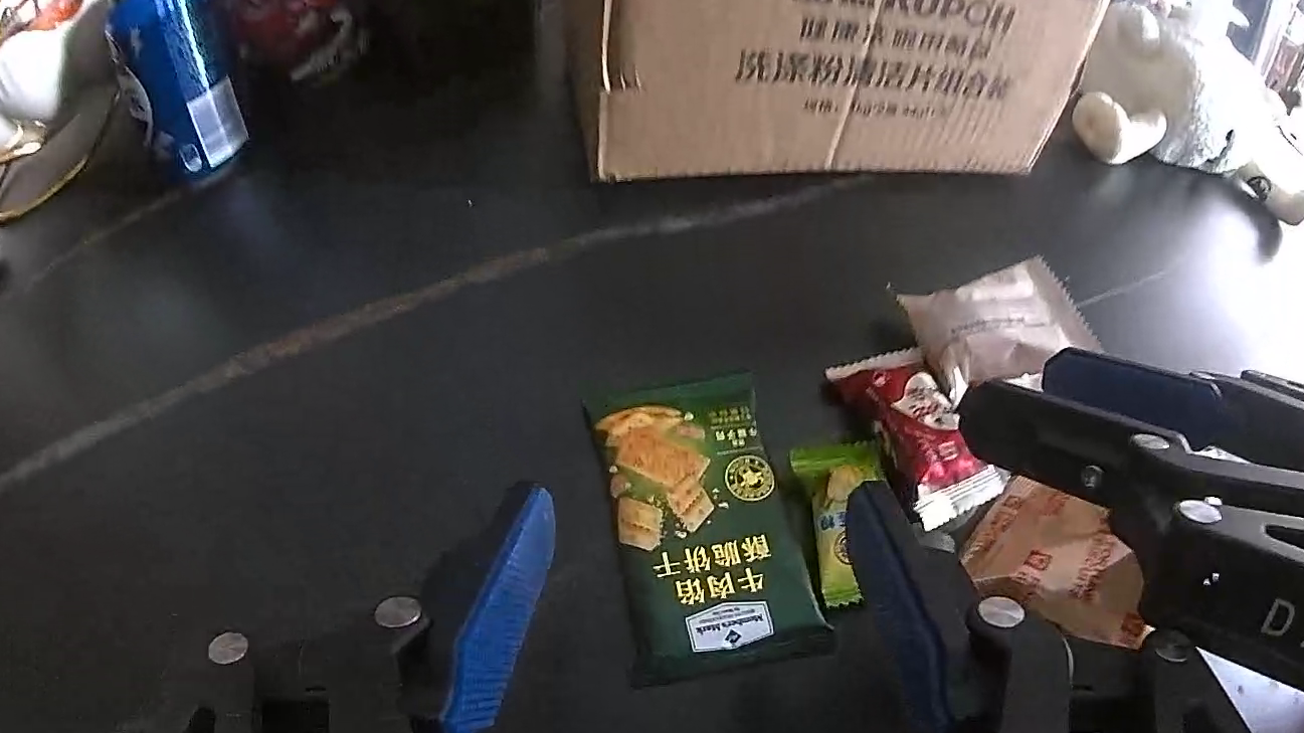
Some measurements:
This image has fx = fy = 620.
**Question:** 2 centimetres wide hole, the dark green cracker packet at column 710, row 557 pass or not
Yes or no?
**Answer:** No

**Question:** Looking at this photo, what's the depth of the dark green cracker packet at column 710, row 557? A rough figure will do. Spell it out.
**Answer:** Fifteen centimetres

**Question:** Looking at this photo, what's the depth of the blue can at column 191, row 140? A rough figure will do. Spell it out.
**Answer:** Twenty centimetres

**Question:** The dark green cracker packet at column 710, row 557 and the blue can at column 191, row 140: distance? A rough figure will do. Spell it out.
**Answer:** Twenty-nine centimetres

